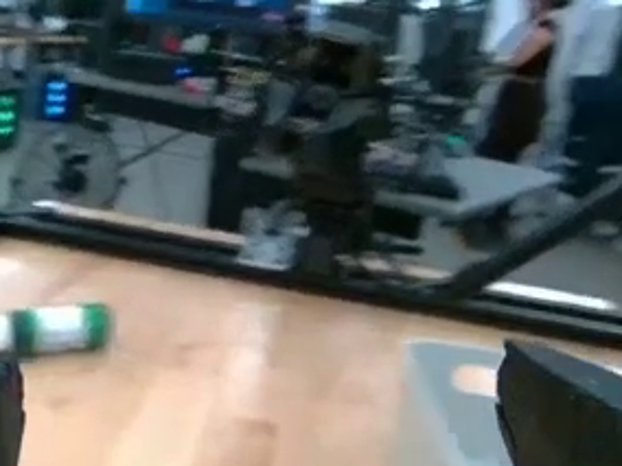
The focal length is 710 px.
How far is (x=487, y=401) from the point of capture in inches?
18.62

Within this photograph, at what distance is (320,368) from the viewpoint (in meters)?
0.595

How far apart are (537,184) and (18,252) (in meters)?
0.937

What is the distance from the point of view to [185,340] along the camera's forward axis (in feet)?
1.971

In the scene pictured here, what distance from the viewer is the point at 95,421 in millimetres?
453

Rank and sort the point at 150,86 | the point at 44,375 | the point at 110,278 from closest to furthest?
the point at 44,375 → the point at 110,278 → the point at 150,86

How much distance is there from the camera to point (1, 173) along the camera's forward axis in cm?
423.6

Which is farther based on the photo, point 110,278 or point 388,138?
point 110,278

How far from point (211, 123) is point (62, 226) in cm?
43.7

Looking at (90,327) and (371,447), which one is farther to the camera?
(90,327)

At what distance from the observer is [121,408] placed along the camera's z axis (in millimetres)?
475

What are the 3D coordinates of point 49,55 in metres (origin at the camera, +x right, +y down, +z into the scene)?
(-1.964, -1.336, 5.085)

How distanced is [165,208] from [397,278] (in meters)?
2.757

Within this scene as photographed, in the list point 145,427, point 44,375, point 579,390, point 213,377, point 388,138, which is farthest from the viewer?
point 388,138

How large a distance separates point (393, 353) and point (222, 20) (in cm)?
106.2

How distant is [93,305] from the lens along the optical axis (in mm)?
547

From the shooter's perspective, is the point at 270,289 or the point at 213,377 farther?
the point at 270,289

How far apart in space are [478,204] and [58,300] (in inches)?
25.45

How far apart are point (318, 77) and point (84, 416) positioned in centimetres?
32.7

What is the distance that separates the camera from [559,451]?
9.6cm

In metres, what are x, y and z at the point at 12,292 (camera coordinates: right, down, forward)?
(-0.280, 0.056, 0.629)

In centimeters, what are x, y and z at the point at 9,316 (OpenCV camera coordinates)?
(-22.7, 6.3, 50.5)

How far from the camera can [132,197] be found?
11.372ft
